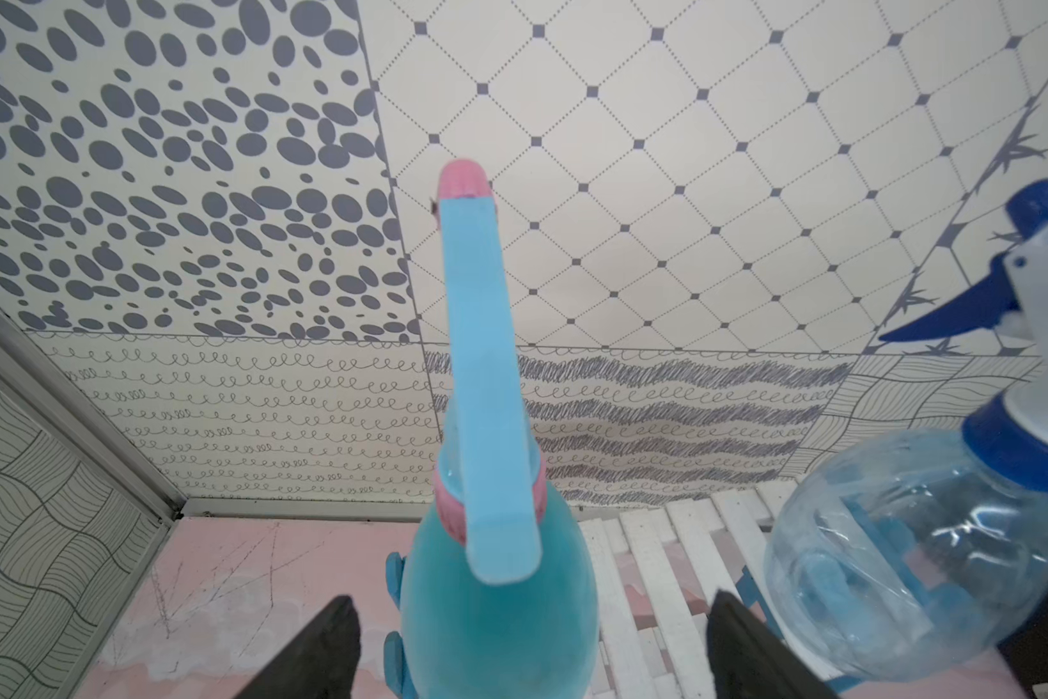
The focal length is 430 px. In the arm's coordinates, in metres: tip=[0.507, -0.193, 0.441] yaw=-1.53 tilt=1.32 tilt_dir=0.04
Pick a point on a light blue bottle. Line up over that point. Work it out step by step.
Light blue bottle: at (918, 545)
Spot straight below the gripper: (533, 617)
Error right in the image ≈ 0.146 m
Error up in the image ≈ 0.043 m
Image right, in the arm's axes = (cos(yaw), sin(yaw)) = (cos(-1.53), sin(-1.53)) = (0.041, -0.999)
Image up, in the arm's axes = (-sin(yaw), cos(yaw)) = (0.999, 0.041)
Move = error right · image right + error up · image up = 0.146 · (0.041, -0.999) + 0.043 · (0.999, 0.041) = (0.049, -0.144) m
New position = tip + move = (0.507, -0.193) + (0.049, -0.144) = (0.556, -0.337) m
Length of the move = √(0.049² + (-0.144)²) = 0.152 m
Already lined up (within 0.02 m)? 0.152 ≥ 0.02, so no
